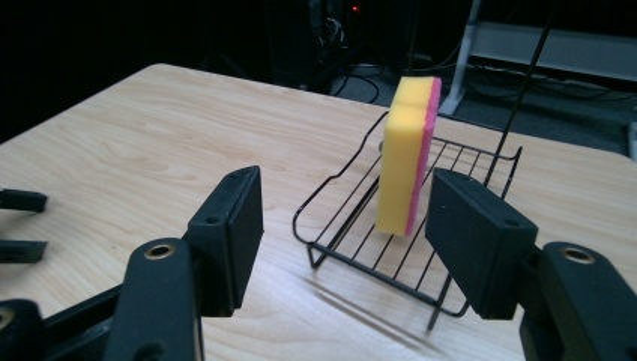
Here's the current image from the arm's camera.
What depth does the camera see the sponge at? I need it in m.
0.204 m
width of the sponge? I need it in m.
0.029 m
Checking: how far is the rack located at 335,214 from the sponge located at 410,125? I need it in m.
0.158 m
